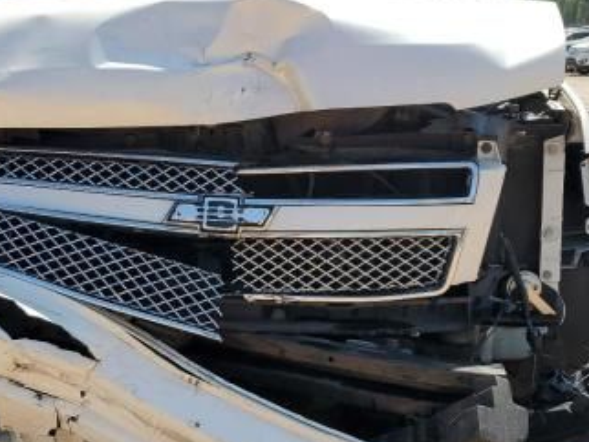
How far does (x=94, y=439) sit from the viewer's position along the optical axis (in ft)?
6.63

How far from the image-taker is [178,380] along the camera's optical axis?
199 centimetres

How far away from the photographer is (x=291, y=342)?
2195 mm

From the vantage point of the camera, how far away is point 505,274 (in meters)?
2.51

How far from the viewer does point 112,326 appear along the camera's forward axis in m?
2.02

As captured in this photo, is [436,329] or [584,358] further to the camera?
[584,358]

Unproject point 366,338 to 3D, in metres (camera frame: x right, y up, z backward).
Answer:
(0.18, -0.30, -2.30)

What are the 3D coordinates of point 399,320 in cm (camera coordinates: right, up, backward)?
(27, -26, -234)

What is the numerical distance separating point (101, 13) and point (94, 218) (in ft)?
1.73

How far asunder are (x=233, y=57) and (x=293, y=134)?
0.81 ft

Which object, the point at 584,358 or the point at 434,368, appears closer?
the point at 434,368

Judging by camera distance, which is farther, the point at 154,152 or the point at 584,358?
the point at 584,358

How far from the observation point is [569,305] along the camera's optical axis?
281 centimetres

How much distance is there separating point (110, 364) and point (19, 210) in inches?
19.4

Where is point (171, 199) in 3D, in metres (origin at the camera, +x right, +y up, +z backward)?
(-0.30, 0.05, -2.15)

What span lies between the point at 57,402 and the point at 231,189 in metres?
0.65

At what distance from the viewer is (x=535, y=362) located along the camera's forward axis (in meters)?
2.57

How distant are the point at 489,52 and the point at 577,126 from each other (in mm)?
509

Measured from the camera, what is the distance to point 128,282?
217 cm

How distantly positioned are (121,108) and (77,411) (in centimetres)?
72

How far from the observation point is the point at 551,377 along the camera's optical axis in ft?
8.99
